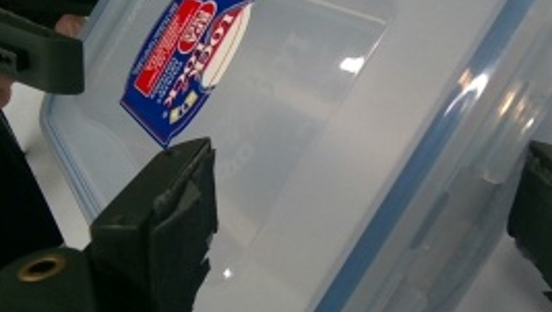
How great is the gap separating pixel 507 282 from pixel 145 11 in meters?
0.164

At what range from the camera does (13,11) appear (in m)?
0.236

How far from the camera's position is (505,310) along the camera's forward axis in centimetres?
12.5

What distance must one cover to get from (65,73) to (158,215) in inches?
5.04

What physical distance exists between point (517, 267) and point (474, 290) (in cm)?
1.5

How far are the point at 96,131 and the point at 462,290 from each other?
0.466 ft

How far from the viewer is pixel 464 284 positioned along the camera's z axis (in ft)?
0.437

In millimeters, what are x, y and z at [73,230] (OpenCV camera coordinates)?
(-129, 48, 305)

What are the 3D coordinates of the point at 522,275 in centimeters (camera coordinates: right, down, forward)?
(7.2, 3.5, 12.4)

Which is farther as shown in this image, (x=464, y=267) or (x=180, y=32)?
(x=180, y=32)

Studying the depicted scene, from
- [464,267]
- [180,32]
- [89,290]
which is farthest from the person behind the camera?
[180,32]

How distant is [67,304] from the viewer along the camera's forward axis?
0.059m

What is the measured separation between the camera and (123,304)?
0.070m

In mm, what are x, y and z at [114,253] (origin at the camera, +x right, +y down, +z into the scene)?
(-23, 14, 67)

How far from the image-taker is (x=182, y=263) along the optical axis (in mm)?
77

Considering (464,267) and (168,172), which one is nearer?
(168,172)

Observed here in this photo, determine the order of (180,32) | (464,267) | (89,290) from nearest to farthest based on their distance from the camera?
(89,290), (464,267), (180,32)

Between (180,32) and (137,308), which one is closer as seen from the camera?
(137,308)

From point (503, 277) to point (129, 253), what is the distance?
109 mm

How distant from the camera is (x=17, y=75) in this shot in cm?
18.0

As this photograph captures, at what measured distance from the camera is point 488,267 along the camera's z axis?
0.431 feet

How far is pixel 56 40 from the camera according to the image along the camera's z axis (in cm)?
16.9
